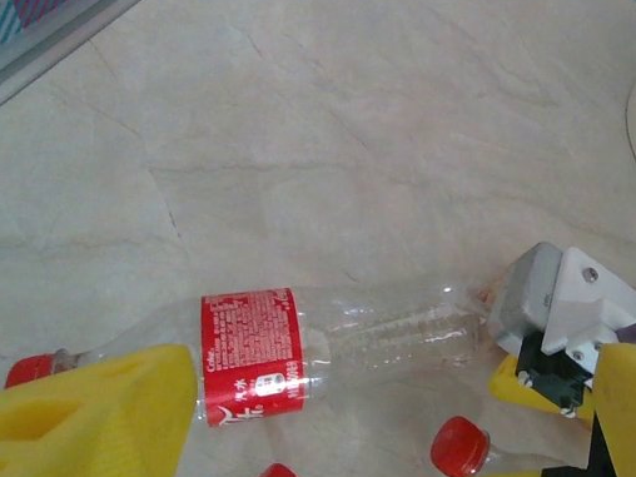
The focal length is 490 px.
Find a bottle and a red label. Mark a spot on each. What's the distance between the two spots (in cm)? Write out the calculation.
Bottle: pixel (271, 351), depth ≈ 23.0 cm
Red label: pixel (254, 379), depth ≈ 22.6 cm
Gap across the image ≈ 1.4 cm
Depth gap = 23.0 - 22.6 = 0.4 cm
Total distance = sqrt(gap across the image^2 + depth gap^2) = sqrt(1.4^2 + 0.4^2) = 1.5 cm
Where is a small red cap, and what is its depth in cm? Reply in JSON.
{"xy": [461, 446], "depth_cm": 25.8}
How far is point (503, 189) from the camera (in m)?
0.40
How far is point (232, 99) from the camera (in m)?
0.35
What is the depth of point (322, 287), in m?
0.31
